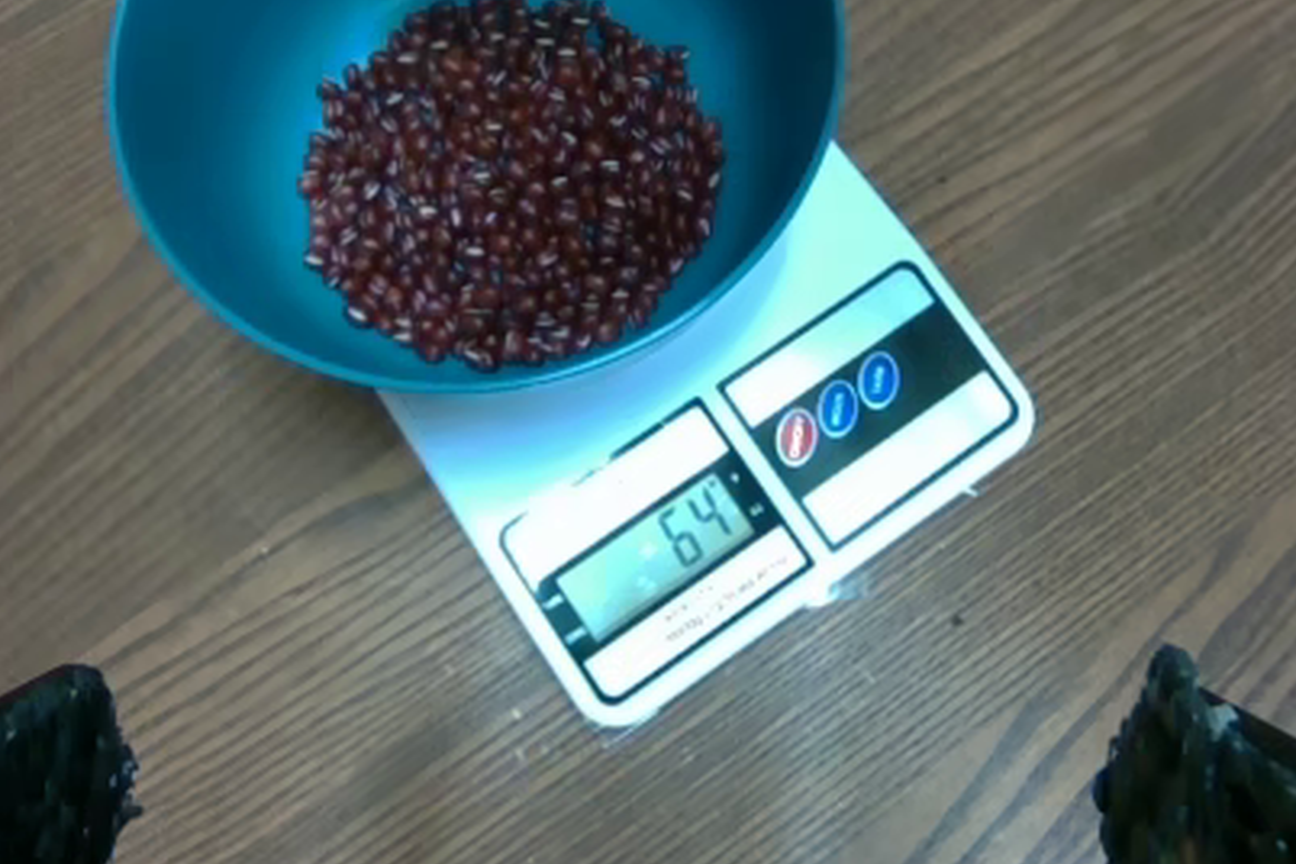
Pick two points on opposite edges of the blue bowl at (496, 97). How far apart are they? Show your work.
Real span ≈ 16.4 cm
Edges: (111, 112), (839, 84)
Span in pixels = √((839 − 111)² + (112 − 84)²) = 729 px
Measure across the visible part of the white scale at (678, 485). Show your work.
Real span ≈ 15.2 cm
Edges: (492, 571), (942, 281)
Span in pixels = √((942 − 492)² + (571 − 281)²) = 535 px
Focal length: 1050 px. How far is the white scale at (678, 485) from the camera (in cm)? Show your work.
Distance from the camera = focal length × real span ÷ span in pixels = 1050 × 15.2 ÷ 535 = 29.8 cm
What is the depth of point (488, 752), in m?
0.288
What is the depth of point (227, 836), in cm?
28.4
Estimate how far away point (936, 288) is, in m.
0.303
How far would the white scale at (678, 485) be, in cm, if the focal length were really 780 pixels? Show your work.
Distance from the camera = focal length × real span ÷ span in pixels = 780 × 15.2 ÷ 535 = 22.2 cm
